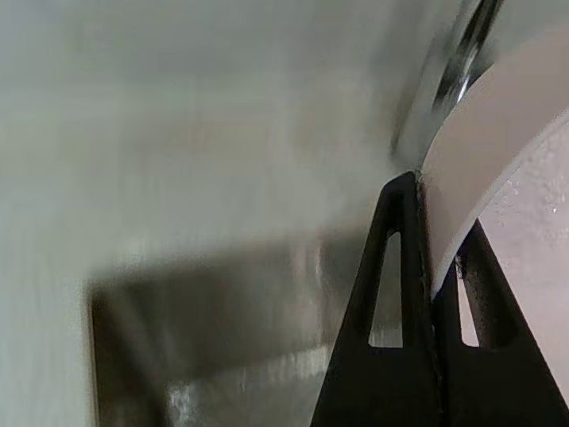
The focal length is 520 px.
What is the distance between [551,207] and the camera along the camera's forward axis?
0.526 ft

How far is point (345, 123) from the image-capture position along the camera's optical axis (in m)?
0.480

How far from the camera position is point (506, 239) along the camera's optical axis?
6.34 inches

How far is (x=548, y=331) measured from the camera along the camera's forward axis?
0.163m

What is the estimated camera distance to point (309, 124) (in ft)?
1.570

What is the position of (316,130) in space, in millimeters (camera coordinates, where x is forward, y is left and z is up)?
(480, -31, 77)

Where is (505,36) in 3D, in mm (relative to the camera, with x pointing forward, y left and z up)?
(449, -203, 163)

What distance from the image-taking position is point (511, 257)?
0.163 m

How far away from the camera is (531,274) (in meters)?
0.166

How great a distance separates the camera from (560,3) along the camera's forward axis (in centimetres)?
43.4

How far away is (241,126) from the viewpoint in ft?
1.541
